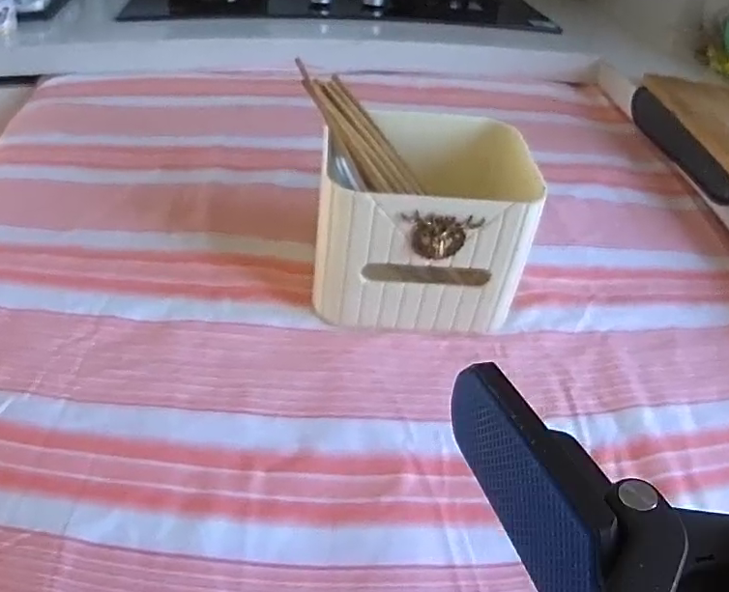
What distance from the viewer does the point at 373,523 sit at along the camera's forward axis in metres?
0.346

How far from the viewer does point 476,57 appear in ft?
2.725

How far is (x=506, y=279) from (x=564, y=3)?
0.936 meters

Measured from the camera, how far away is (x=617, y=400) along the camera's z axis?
0.435 metres

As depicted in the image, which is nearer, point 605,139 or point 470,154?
point 470,154

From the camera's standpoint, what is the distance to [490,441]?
0.105m

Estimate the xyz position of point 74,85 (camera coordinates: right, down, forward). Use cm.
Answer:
(-39.8, -29.2, 72.4)

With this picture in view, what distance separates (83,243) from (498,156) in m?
0.368

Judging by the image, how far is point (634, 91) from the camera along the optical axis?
77.1 centimetres

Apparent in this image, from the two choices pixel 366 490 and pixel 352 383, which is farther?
pixel 352 383

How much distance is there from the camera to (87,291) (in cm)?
44.8

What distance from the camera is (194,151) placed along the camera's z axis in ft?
2.041

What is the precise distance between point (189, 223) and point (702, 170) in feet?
1.968

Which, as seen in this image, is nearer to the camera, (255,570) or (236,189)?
(255,570)

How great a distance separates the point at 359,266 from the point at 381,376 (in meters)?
0.081

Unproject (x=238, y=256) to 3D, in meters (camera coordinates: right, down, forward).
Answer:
(-0.108, -0.034, 0.505)

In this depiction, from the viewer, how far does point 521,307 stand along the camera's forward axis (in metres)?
0.499

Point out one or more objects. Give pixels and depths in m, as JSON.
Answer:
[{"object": "ribbed cream holder", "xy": [427, 233], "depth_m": 0.401}]
